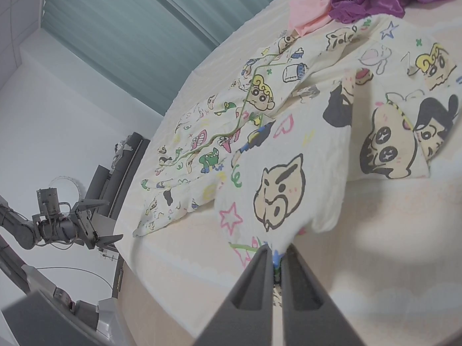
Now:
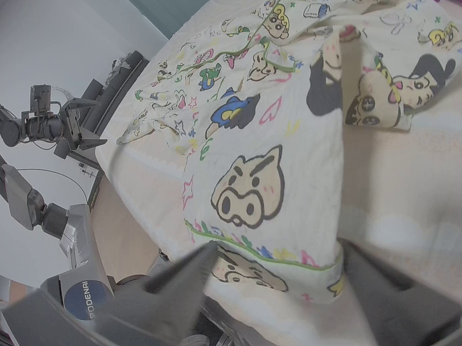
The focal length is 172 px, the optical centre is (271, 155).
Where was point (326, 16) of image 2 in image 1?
[306, 75]
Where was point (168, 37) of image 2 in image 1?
[161, 115]
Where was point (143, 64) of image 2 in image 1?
[144, 144]
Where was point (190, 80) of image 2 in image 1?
[192, 168]
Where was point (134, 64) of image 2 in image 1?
[136, 145]
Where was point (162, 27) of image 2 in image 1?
[154, 106]
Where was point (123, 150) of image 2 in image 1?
[142, 243]
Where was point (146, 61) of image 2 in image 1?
[147, 140]
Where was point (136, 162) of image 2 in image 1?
[157, 259]
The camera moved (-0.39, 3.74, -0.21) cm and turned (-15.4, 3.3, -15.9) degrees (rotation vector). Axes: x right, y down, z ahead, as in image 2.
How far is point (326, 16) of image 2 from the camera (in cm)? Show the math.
In image 1: (306, 75)
Lens distortion: too large to triangulate
Depth ≈ 15.7 cm
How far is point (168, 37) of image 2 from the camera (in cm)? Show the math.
In image 1: (161, 115)
Lens distortion: too large to triangulate
Depth ≈ 187.2 cm
